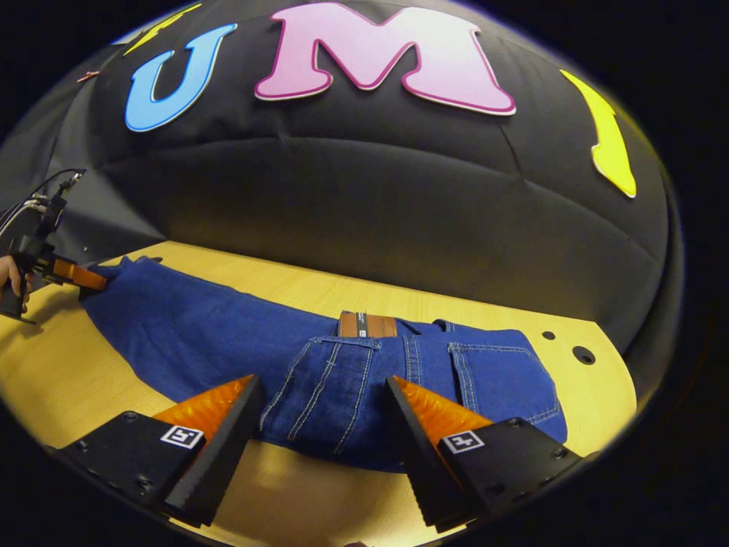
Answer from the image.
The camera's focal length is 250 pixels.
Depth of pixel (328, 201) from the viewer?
36.5 centimetres.
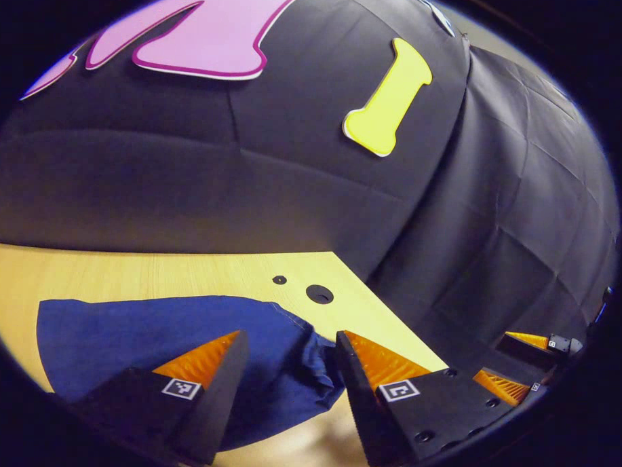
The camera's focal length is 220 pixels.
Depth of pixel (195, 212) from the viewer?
24.4 centimetres.
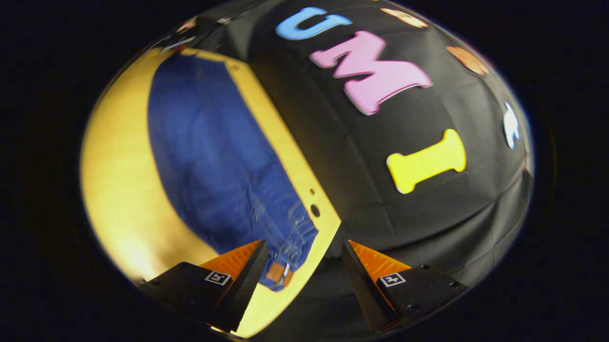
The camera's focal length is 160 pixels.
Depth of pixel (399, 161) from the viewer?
41.4 centimetres.
